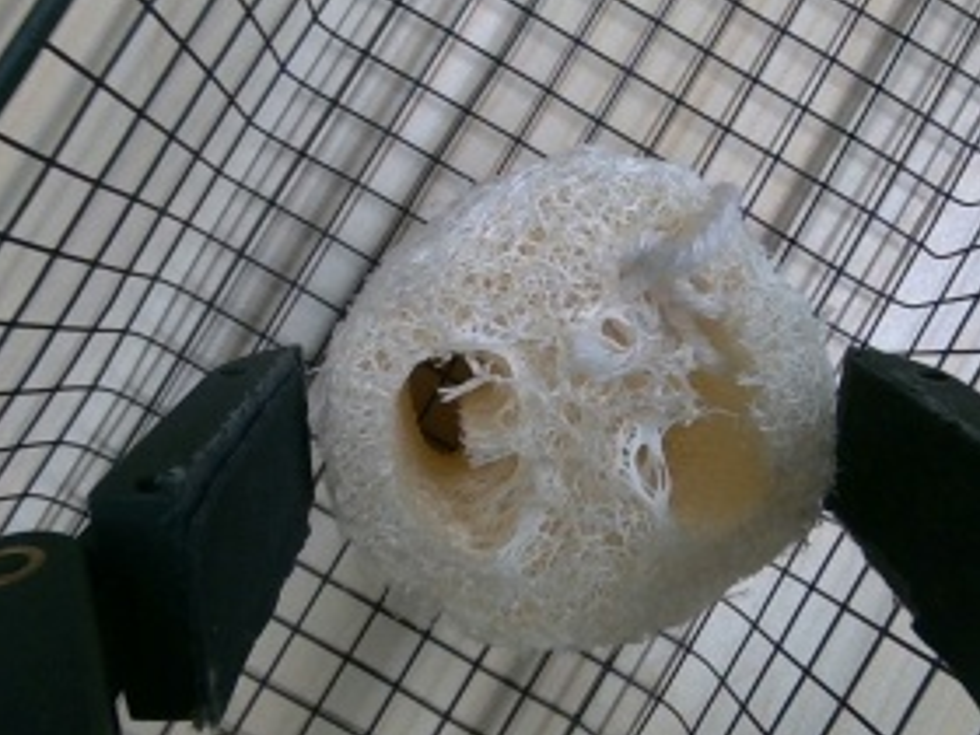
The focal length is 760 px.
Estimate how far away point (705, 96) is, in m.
0.17
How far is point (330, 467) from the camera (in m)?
0.08
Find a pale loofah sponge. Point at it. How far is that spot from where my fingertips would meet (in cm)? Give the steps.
Where the fingertips would meet: at (569, 397), depth ≈ 11.4 cm
Pale loofah sponge: at (572, 397), depth ≈ 8.5 cm
Ahead = object depth - fingertip depth = 8.5 - 11.4 = -2.9 cm
Right of the fingertips ≈ -0.2 cm
Down from the fingertips ≈ -0.2 cm
Distance = sqrt(ahead^2 + right^2 + down^2) = sqrt((-2.9)^2 + (-0.2)^2 + (-0.2)^2) = 2.9 cm
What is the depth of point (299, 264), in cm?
16.6
